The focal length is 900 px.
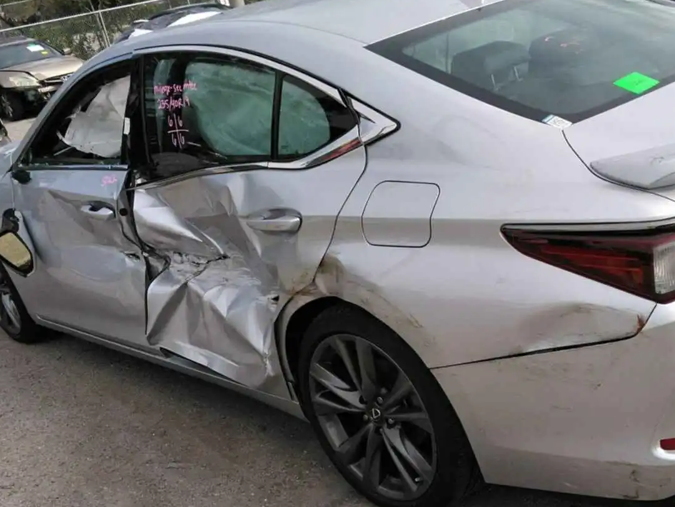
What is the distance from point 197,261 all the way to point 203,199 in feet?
0.94

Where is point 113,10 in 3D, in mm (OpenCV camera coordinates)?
(-5991, -6517, 25087)

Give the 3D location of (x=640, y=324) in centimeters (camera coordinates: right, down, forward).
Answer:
(75, 17, 215)

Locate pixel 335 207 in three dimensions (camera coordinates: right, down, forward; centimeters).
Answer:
(0, -14, 286)

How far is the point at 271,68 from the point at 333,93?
1.09 ft

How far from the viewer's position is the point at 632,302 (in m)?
2.16

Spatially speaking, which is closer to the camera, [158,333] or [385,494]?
[385,494]

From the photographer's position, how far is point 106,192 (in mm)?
4029

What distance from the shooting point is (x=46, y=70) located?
17196 millimetres

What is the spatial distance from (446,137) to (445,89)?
0.21 meters

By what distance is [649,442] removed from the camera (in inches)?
88.4

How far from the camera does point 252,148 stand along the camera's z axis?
10.8 feet

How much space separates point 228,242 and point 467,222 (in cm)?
121

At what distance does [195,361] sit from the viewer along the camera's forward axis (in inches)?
145

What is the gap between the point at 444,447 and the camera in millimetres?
2721

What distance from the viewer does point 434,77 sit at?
9.27 ft

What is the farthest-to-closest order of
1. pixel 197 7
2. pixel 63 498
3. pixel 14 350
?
1. pixel 197 7
2. pixel 14 350
3. pixel 63 498

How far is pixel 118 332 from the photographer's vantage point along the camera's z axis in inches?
168

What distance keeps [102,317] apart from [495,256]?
253 cm

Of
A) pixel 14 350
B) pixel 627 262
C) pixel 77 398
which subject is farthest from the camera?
pixel 14 350

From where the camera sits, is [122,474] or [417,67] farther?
[122,474]

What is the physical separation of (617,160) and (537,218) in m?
0.26

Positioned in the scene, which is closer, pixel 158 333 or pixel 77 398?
pixel 158 333
